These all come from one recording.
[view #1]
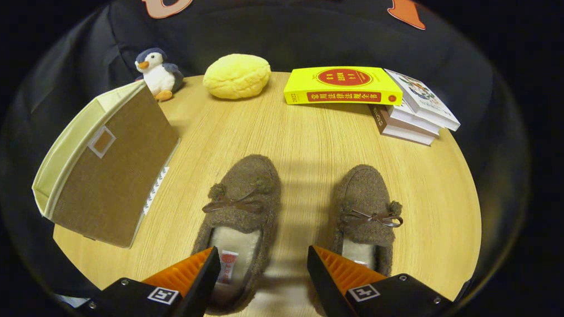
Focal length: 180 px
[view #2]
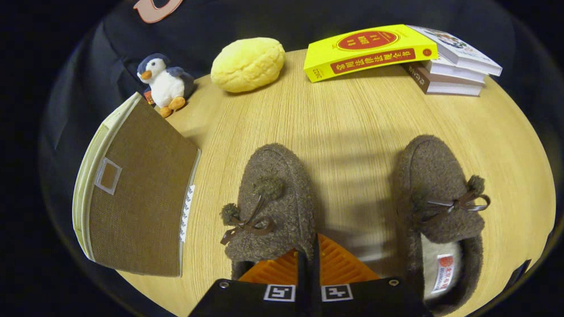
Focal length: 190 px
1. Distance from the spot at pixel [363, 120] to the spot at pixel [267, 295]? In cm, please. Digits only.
27.0
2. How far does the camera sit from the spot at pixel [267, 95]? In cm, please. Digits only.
35.9
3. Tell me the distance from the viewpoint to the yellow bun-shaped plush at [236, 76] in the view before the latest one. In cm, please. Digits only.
36.3
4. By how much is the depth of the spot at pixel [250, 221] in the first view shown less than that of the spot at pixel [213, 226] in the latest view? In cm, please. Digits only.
7.1
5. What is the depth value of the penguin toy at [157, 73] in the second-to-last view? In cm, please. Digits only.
39.2
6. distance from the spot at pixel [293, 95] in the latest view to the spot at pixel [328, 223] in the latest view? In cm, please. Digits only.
26.6
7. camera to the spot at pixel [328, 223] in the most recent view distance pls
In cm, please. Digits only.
19.2
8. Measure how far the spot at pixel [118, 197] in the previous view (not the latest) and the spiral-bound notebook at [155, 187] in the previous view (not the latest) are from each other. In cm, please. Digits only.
8.8
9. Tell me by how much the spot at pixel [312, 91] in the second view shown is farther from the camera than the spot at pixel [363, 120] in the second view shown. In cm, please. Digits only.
7.2
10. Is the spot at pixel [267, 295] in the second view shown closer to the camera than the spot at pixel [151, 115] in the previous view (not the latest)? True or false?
True
